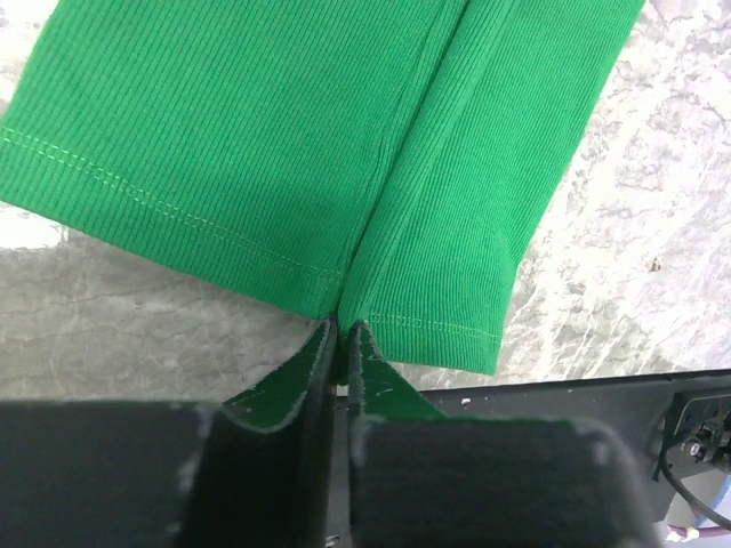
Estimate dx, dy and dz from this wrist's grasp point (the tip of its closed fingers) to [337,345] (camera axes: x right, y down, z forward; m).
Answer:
(-0.001, 0.000, -0.032)

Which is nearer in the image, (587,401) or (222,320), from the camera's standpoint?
(222,320)

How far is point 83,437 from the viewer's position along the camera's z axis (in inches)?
1.27

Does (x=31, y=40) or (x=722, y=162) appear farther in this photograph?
(x=722, y=162)

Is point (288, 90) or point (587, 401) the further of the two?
point (587, 401)

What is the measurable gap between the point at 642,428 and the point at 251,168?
314 millimetres

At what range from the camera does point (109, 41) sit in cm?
11.5

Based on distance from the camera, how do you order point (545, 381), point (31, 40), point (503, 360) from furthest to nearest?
point (545, 381)
point (503, 360)
point (31, 40)

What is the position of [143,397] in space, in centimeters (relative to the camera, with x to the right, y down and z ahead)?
(-7.4, 4.0, 14.9)

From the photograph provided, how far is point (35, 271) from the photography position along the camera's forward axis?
12.5cm

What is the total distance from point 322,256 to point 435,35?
3.43 inches

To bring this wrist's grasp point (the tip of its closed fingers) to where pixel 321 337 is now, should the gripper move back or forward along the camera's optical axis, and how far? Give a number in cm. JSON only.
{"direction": "back", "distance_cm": 2.6}

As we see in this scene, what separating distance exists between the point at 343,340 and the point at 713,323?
0.316 meters

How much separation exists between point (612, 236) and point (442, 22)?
150 millimetres

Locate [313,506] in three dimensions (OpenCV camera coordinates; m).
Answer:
(-0.008, 0.036, 0.069)

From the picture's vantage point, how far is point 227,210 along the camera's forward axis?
0.463ft

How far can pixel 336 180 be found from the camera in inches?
6.14

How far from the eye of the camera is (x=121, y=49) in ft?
0.383

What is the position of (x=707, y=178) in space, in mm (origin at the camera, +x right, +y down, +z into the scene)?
(205, -59, 264)

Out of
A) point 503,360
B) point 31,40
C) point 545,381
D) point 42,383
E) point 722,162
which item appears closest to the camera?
point 31,40

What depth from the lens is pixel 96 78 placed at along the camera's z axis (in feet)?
0.379

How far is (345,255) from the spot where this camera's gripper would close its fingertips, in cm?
2.9

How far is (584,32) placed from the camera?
183 mm

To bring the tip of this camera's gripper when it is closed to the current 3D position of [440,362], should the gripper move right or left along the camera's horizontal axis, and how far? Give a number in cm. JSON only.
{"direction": "right", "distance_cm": 3.6}

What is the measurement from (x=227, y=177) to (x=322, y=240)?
0.039 metres

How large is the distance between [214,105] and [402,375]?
0.427 ft

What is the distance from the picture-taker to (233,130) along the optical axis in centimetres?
13.6
